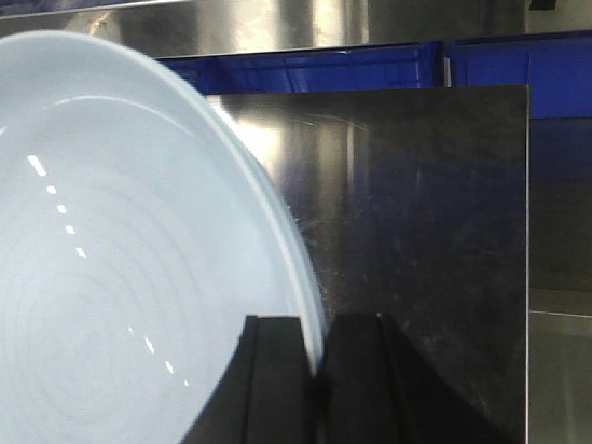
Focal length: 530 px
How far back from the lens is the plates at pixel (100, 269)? roughly 17.6 cm
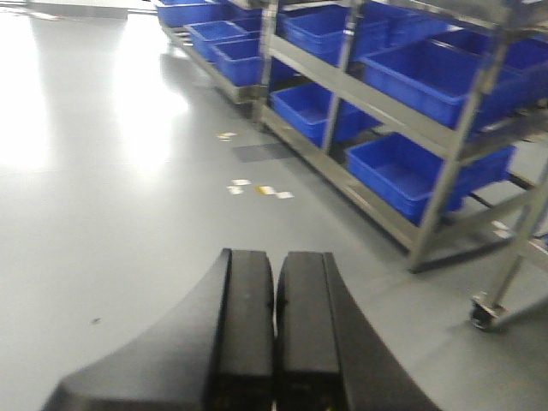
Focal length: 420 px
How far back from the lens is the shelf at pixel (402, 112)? roughly 150.5 cm
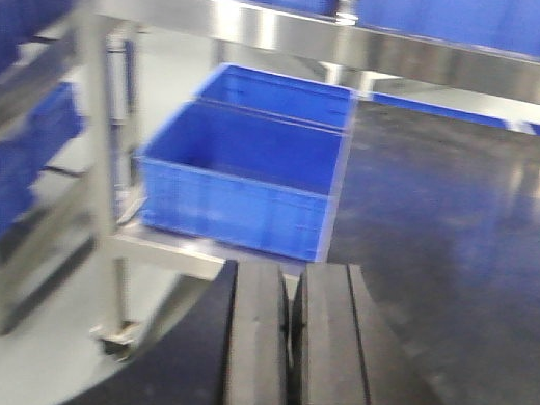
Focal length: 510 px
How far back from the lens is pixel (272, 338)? roughly 9.1 cm
